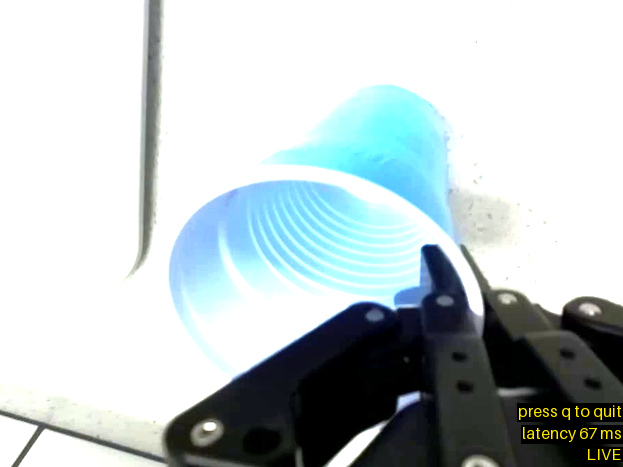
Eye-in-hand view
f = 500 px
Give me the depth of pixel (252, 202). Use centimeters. About 18.7cm from the camera.
